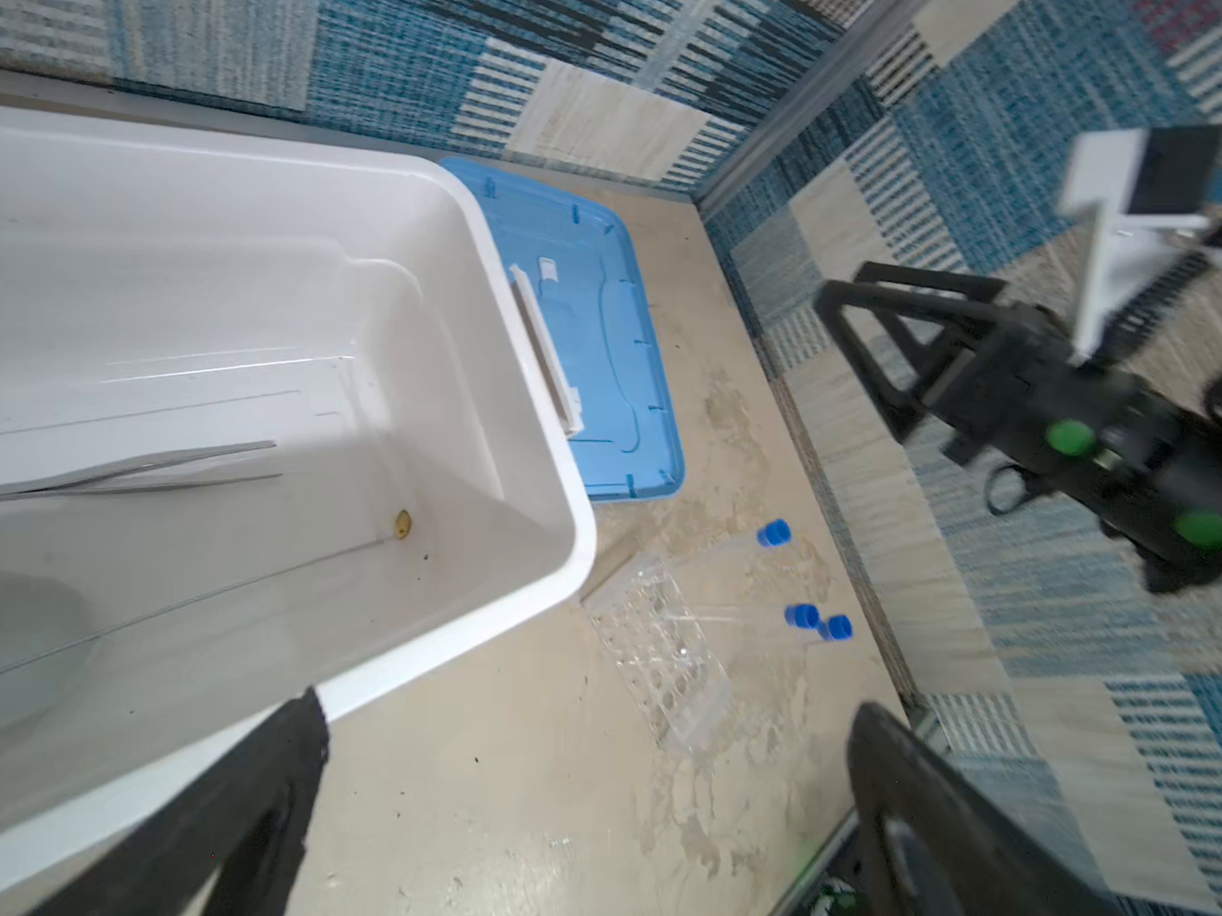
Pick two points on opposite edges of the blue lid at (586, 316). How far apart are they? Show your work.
Physical size: about 35.1 cm
Opposite edges: (525, 177), (666, 495)
Size in pixels = sqrt((666 - 525)^2 + (495 - 177)^2) = 348 px
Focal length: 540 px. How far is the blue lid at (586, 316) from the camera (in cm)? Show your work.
Depth = focal length * physical size / size in pixels = 540 * 35.1 / 348 = 54.5 cm
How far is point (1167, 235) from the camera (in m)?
0.22
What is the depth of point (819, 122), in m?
0.70
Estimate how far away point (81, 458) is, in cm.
30.7
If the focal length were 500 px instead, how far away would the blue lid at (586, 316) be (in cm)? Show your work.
Depth = focal length * physical size / size in pixels = 500 * 35.1 / 348 = 50.4 cm
